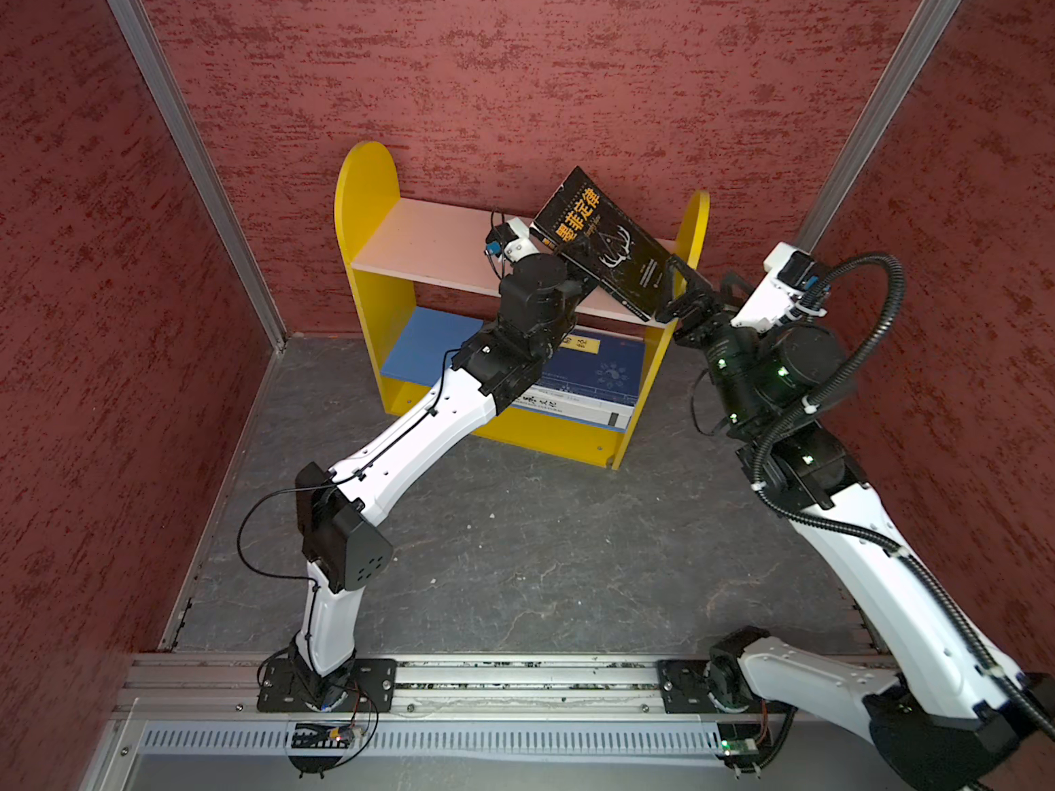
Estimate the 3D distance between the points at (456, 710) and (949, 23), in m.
1.277
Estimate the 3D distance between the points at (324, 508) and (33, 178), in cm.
54.8
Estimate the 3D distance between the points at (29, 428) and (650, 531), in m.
0.948
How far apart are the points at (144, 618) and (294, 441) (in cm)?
38.5
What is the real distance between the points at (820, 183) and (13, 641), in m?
1.456
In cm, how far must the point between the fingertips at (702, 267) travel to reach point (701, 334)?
10.4
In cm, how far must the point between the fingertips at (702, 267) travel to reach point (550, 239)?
19.7
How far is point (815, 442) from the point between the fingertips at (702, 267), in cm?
24.0
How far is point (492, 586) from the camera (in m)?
0.855
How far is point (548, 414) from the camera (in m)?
0.922
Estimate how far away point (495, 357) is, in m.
0.549
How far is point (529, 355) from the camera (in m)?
0.564
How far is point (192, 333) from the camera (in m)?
0.933
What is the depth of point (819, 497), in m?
0.440
